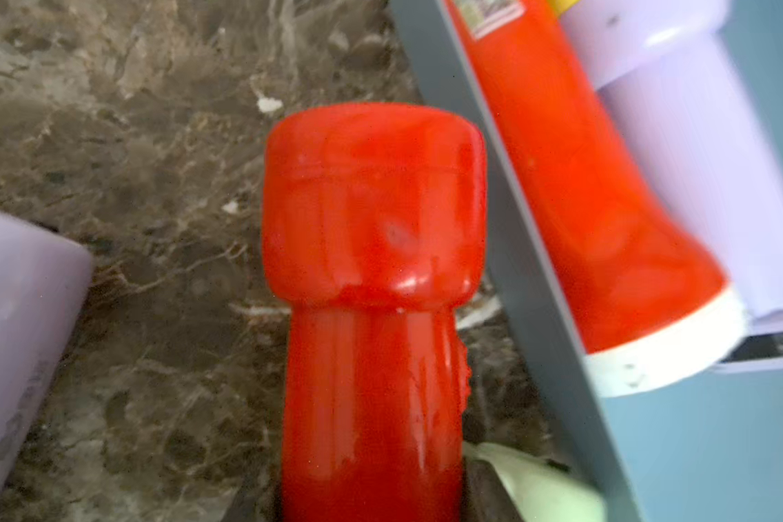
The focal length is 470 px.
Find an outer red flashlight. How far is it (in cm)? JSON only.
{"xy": [375, 172], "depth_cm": 7.8}
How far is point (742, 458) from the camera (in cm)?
15.9
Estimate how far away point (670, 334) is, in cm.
10.4
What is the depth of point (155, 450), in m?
0.122
